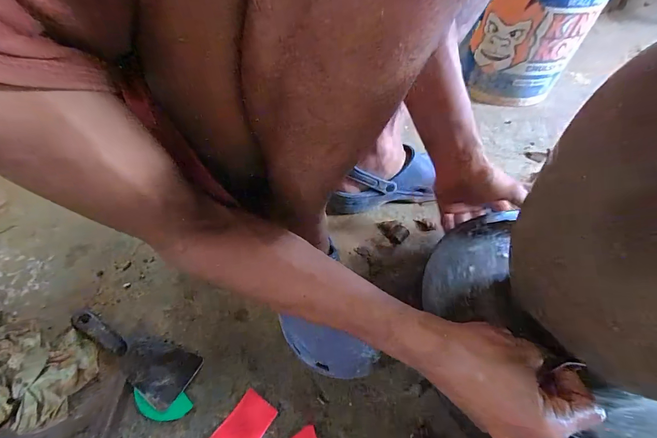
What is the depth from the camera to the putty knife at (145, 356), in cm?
41.5
